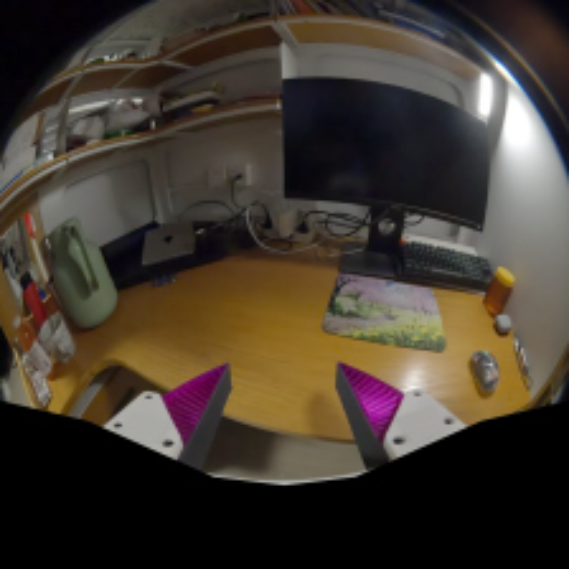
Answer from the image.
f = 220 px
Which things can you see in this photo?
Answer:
There is a wooden desk with a monitor, a keyboard, a mouse, a floral mouse pad, a green jug-like container, an orange bottle, cables and shelves above.
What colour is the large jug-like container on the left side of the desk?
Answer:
It is pale green.
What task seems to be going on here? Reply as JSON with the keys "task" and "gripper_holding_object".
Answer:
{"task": "unclear, possibly about to handle or tidy items on a desk", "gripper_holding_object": false}
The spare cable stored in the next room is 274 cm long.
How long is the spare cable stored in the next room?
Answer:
274 cm long.
Which object has the greater depth, the keyboard near x=420, y=260 or the black monitor near x=384, y=140?
Answer:
the keyboard
